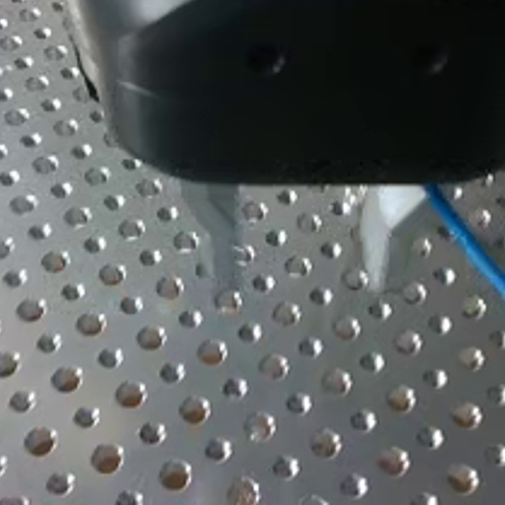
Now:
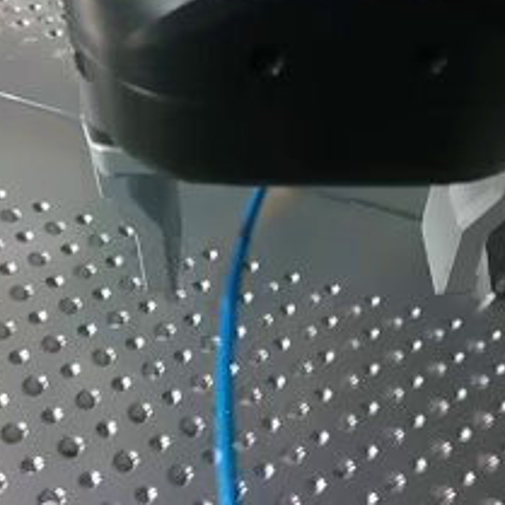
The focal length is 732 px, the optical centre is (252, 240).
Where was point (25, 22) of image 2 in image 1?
out of view
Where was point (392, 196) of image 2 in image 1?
out of view
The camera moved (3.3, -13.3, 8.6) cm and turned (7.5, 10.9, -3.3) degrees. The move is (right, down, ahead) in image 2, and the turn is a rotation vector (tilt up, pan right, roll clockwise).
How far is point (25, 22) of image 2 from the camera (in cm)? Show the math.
Same point in image 1: out of view, so can't triangulate
Estimated depth: about 43.3 cm
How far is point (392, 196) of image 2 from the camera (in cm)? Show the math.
Same point in image 1: out of view, so can't triangulate
Estimated depth: about 40.2 cm
